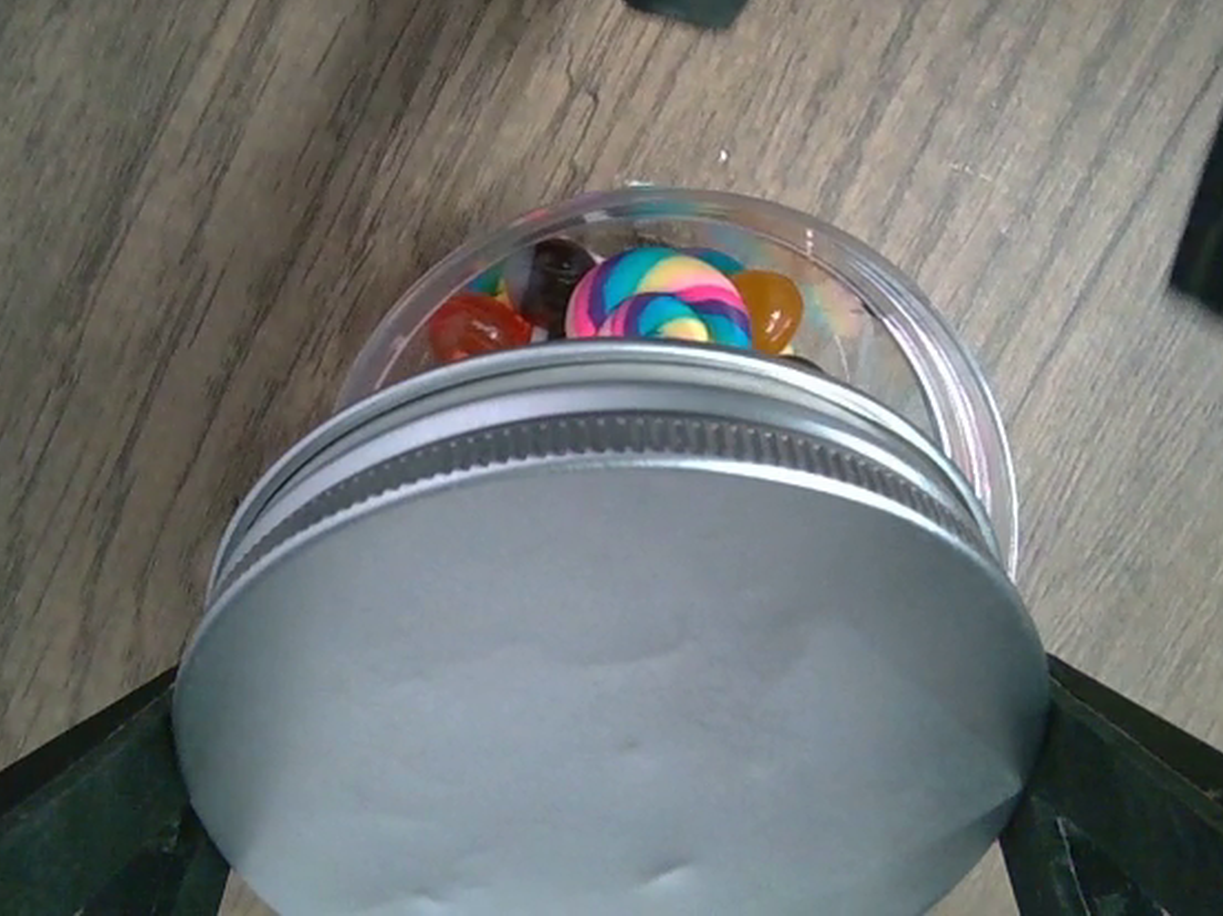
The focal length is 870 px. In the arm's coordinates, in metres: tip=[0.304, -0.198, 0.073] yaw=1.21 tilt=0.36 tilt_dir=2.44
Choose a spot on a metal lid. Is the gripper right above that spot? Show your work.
Metal lid: at (598, 627)
Spot straight below the gripper: (616, 708)
Offset right in the image ≈ -0.005 m
Offset up in the image ≈ 0.019 m
Image right, in the arm's axes = (cos(yaw), sin(yaw)) = (cos(1.21), sin(1.21)) = (0.353, 0.936)
Image up, in the arm's axes = (-sin(yaw), cos(yaw)) = (-0.936, 0.353)
Move = offset right × image right + offset up × image up = -0.005 × (0.353, 0.936) + 0.019 × (-0.936, 0.353) = (-0.020, 0.002) m
Goal = tip + move = (0.304, -0.198) + (-0.020, 0.002) = (0.284, -0.196) m
Distance to move = √((-0.020)² + 0.002²) = 0.02010 m
Lined up (within 0.02 m)? 0.02010 ≥ 0.02, so no
